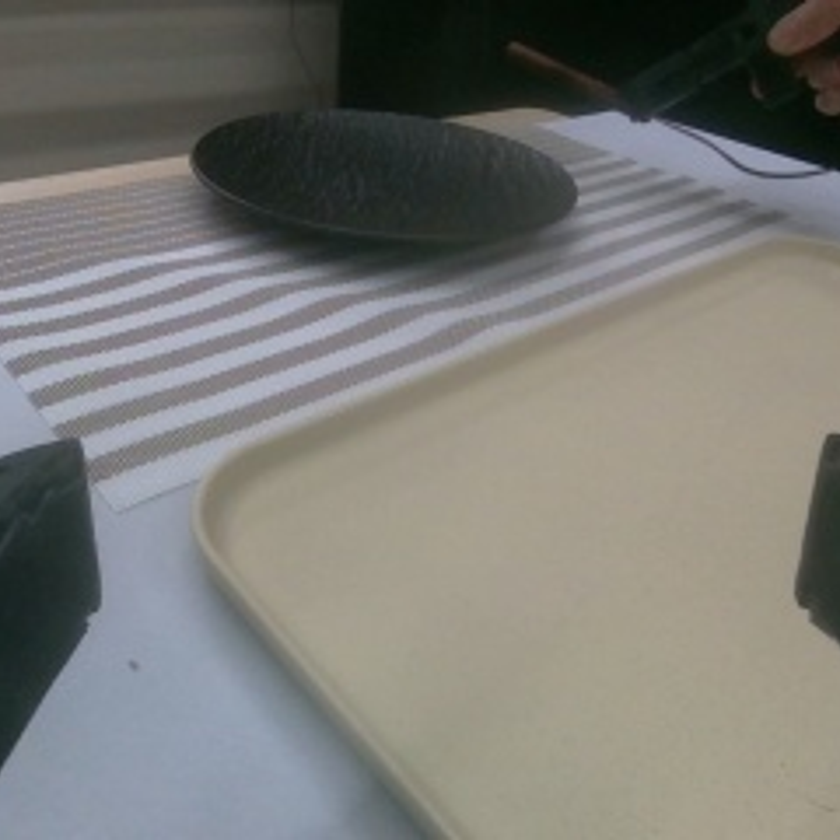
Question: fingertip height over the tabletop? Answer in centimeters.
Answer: Approximately 8 centimeters.

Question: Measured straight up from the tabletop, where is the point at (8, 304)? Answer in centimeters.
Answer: Approximately 0 centimeters.

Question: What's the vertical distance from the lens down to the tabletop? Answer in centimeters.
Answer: Approximately 15 centimeters.

